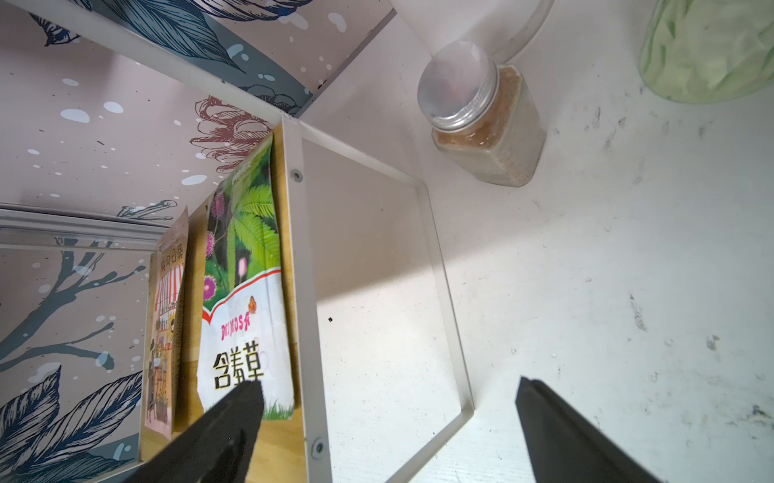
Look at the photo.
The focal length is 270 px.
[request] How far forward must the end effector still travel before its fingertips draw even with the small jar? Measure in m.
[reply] 0.093 m
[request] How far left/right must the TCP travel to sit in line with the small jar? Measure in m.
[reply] 0.043 m to the right
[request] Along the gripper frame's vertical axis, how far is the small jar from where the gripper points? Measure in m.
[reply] 0.086 m up
